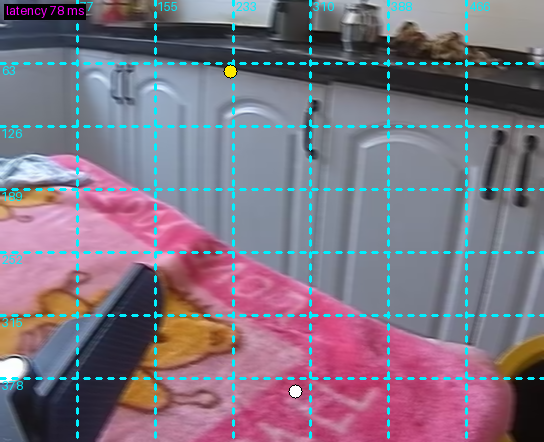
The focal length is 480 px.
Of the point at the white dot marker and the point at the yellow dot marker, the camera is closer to the point at the white dot marker.
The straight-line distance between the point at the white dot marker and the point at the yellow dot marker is 37.1 inches.
